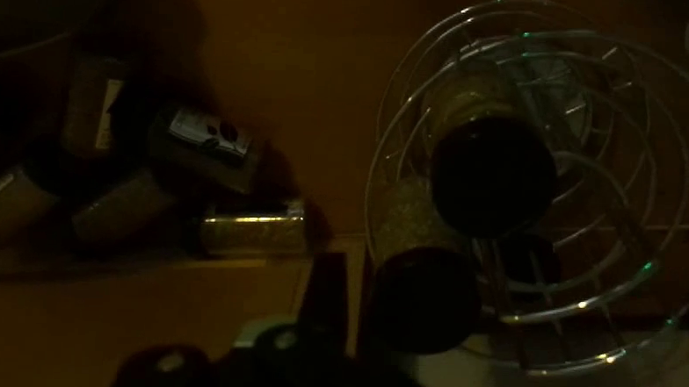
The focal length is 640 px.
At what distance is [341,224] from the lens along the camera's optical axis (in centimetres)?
51.1

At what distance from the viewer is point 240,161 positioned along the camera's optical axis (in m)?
0.452

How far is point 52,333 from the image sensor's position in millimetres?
431

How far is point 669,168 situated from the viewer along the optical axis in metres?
0.462

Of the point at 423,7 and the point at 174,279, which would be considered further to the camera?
the point at 174,279

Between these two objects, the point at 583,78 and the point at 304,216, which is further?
the point at 304,216

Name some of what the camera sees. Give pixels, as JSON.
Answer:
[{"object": "rack", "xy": [583, 304]}]

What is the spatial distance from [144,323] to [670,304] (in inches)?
15.99

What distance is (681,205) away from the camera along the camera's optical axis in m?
0.464

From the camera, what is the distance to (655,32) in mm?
424

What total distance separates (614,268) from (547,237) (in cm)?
6.2

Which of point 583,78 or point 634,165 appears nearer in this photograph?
point 583,78

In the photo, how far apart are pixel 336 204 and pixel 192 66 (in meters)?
0.146

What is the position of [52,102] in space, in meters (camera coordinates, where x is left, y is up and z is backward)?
(0.211, 0.067, -0.491)

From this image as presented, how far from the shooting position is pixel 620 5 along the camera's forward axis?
41.9 cm

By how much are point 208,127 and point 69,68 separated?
0.312ft

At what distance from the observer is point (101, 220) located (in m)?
0.484

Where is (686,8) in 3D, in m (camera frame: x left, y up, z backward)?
(-0.230, 0.125, -0.416)
